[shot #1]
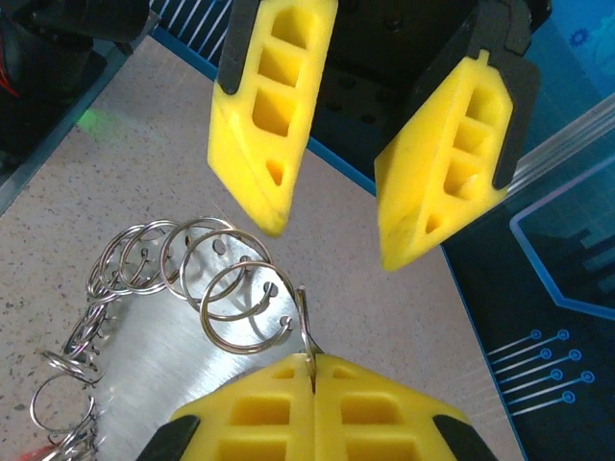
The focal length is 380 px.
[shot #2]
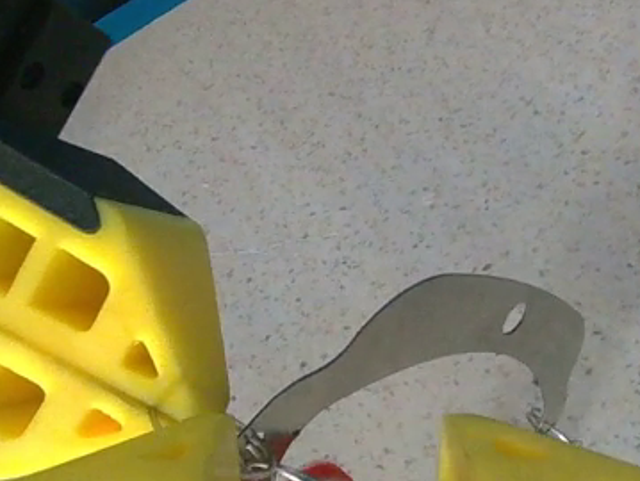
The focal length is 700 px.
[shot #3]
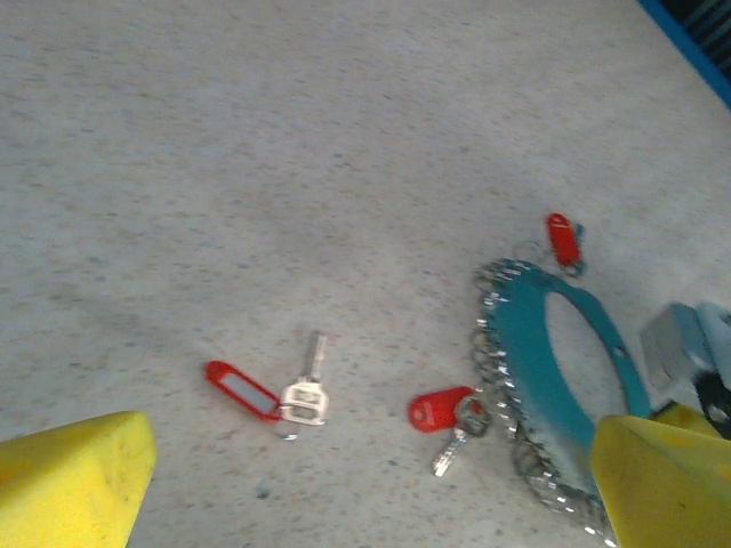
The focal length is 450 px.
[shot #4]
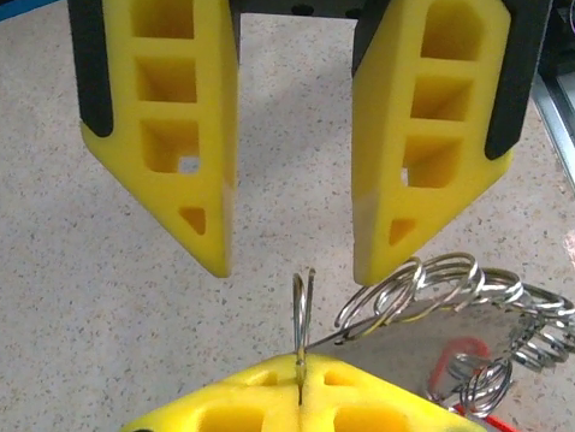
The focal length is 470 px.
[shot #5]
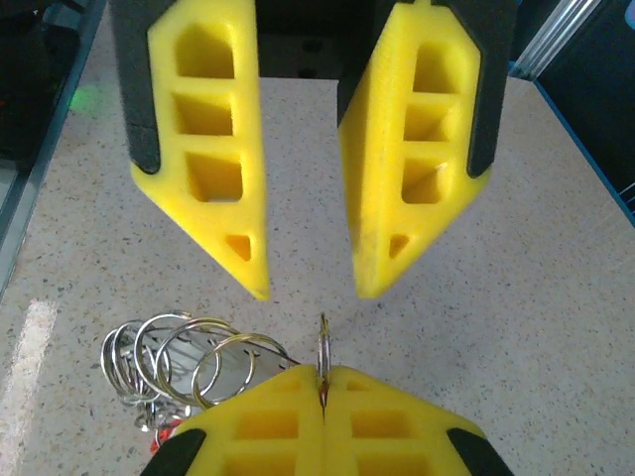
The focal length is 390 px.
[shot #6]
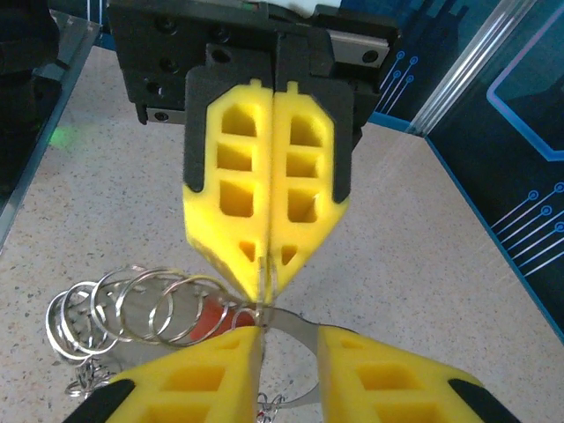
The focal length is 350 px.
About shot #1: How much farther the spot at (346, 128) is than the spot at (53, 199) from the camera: 17.7 in.
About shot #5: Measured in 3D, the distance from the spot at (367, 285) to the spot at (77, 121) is 14.9 in.
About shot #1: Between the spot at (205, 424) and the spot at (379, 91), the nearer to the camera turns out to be the spot at (205, 424).
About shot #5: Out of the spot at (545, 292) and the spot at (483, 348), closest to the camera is the spot at (483, 348).
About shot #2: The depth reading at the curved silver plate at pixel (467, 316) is 5.7 in.
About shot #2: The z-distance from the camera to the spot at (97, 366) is 4.3 in.
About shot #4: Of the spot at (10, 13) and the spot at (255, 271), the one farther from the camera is the spot at (10, 13).
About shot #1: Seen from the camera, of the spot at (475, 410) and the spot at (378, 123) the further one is the spot at (475, 410).
